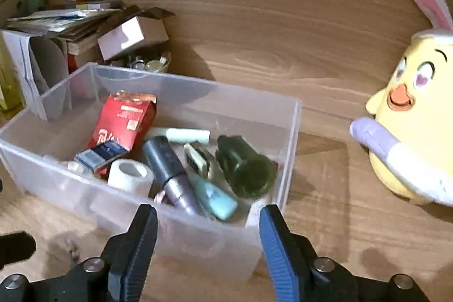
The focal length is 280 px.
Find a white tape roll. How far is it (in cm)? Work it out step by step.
Pixel: (131, 173)
Edge pixels: (109, 170), (152, 184)
Span in pixels = √((152 - 109)² + (184 - 170)²) = 45 px
True span ≈ 4.0 cm
Distance from the camera = focal length × true span / span in pixels = 280 × 4.0 / 45 = 24.9 cm
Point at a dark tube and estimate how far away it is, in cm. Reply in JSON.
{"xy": [166, 170], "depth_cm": 23.3}
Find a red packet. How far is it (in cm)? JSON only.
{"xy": [124, 122], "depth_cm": 28.6}
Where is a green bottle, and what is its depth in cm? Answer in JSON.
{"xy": [246, 166], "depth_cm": 22.1}
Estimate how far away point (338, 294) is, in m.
0.060
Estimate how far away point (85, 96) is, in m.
0.324
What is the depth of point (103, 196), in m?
0.182
